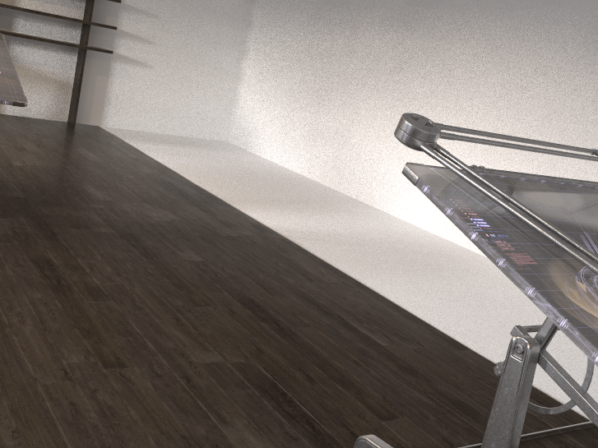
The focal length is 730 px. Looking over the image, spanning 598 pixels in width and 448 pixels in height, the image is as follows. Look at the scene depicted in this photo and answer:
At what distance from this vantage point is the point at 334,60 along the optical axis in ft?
22.8

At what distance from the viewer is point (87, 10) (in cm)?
738

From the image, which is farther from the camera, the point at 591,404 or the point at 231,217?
the point at 231,217

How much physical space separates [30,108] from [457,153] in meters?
4.45

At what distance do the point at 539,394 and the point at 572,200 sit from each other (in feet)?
3.78

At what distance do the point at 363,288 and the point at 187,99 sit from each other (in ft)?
16.5

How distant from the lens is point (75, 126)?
24.7 feet

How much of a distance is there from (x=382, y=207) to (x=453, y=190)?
14.7 feet

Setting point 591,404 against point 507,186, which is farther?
point 507,186

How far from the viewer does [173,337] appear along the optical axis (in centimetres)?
283

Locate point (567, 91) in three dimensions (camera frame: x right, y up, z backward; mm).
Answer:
(1784, 876, -4695)

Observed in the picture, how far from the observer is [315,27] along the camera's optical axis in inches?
286

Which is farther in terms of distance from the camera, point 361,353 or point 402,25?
point 402,25

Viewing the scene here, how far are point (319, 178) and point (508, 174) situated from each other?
16.5 ft

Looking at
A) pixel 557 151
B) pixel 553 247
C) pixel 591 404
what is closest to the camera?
pixel 591 404

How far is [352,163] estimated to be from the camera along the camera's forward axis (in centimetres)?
665

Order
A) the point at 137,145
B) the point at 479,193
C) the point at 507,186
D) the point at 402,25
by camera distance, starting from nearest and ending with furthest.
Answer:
the point at 479,193 < the point at 507,186 < the point at 402,25 < the point at 137,145

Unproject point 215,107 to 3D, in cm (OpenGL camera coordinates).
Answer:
(-98, 137, -854)

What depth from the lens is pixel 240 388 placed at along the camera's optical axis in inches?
99.0

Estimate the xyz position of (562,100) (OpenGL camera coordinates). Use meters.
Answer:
(1.76, 0.82, -4.73)

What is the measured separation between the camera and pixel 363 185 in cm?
649

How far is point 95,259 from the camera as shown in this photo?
3.55 metres

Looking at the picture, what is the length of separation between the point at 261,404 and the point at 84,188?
293 cm
